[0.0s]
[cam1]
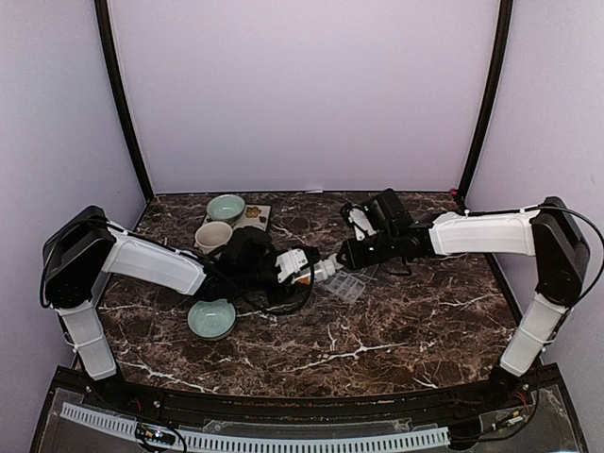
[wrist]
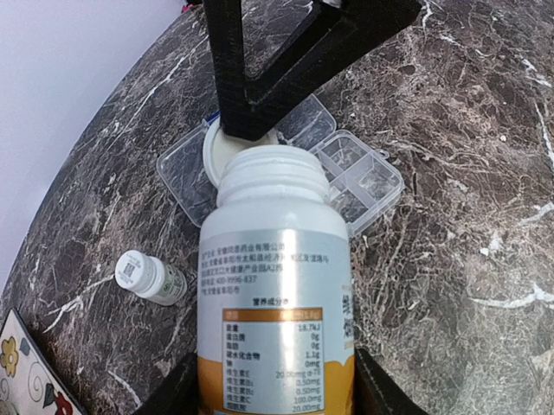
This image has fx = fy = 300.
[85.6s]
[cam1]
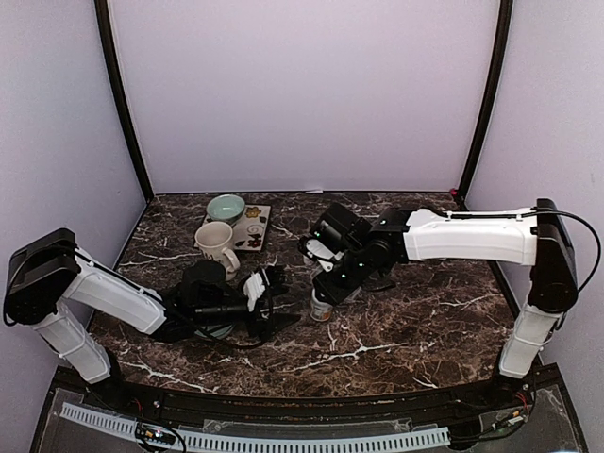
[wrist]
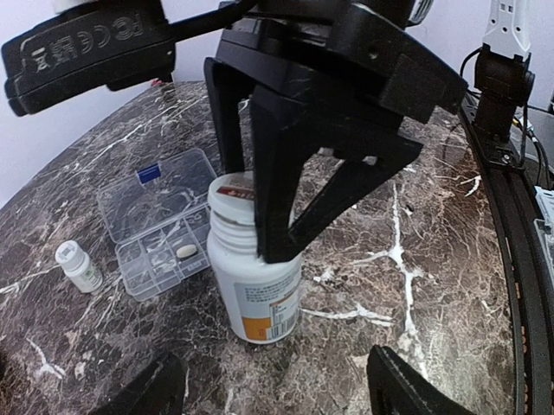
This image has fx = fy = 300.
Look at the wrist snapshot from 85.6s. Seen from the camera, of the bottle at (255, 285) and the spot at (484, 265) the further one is the spot at (484, 265).
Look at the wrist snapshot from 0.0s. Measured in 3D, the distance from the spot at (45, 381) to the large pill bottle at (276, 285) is 11.3 in.
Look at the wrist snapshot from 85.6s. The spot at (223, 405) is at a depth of 6.6 in.
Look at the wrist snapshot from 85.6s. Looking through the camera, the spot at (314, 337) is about 7.9 in away.
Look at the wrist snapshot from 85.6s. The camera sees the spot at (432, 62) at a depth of 2.7 in.
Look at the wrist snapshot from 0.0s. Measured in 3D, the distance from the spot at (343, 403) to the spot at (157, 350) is 6.6 in.
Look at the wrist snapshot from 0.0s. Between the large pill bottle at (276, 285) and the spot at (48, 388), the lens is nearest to the large pill bottle at (276, 285).
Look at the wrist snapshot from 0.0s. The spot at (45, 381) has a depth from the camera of 7.5 in.
